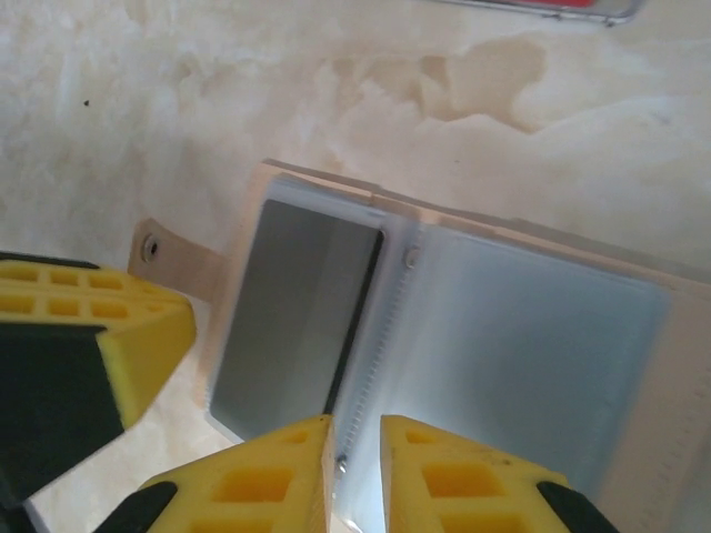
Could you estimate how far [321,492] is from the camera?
70 mm

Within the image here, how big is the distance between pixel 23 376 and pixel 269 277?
0.078 m

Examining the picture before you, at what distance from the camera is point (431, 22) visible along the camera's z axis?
0.142m

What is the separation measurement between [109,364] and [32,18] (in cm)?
31.8

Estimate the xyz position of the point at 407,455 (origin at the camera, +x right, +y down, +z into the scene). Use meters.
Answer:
(0.008, 0.030, 0.072)

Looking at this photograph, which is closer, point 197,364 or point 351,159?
point 351,159

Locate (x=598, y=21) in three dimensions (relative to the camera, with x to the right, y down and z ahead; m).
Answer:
(0.065, -0.067, 0.116)

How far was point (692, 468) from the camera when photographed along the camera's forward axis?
97 mm

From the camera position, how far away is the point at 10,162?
0.307 metres

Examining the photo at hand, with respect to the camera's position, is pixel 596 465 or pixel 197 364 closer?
pixel 596 465

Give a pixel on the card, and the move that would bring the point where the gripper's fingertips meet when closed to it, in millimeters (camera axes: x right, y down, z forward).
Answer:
(296,322), offset (-21, -18, 58)

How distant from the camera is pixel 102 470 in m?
0.220

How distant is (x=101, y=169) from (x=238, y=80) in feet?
0.356

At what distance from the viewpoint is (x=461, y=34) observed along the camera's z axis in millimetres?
137

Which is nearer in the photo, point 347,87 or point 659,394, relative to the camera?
point 659,394

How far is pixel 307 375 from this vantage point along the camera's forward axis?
0.147 meters

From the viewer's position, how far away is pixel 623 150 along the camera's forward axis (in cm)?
11.1

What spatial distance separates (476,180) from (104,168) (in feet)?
0.688
